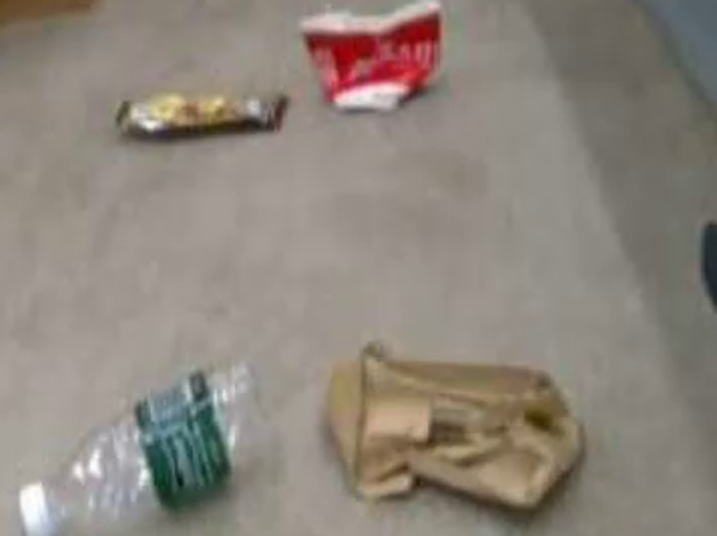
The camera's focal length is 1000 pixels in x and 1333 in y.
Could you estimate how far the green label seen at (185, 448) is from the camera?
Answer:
Roughly 67.8 centimetres
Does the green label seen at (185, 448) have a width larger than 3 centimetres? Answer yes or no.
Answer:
Yes
